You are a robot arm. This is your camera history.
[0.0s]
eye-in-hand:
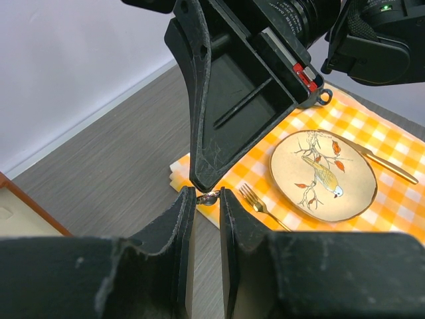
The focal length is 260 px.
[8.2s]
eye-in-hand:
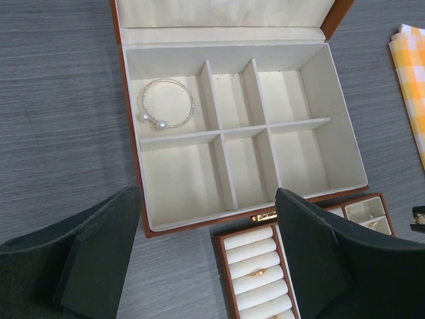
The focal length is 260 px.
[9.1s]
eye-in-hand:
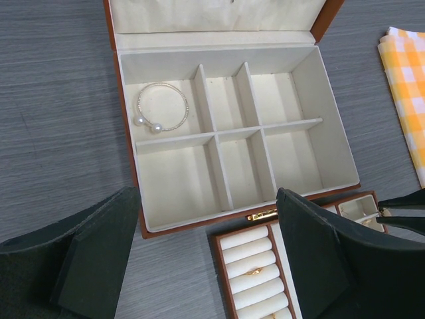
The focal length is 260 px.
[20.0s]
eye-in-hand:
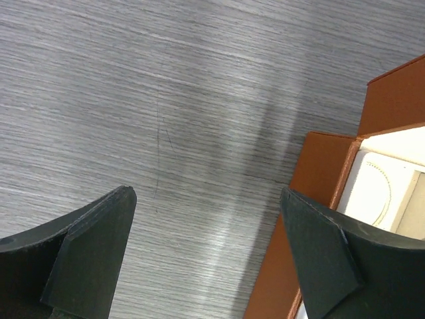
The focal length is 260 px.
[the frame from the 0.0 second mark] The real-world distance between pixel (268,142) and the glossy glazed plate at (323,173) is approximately 5.0 inches.
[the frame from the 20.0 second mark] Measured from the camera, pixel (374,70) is 6.9 inches away.
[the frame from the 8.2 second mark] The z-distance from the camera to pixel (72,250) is 3.0 inches.
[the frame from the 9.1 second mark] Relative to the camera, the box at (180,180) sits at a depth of 11.2 inches.
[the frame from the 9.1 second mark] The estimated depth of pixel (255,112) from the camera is 11.4 inches.
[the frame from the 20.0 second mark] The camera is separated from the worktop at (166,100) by 6.8 inches.
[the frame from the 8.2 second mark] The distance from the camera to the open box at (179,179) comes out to 11.0 inches.
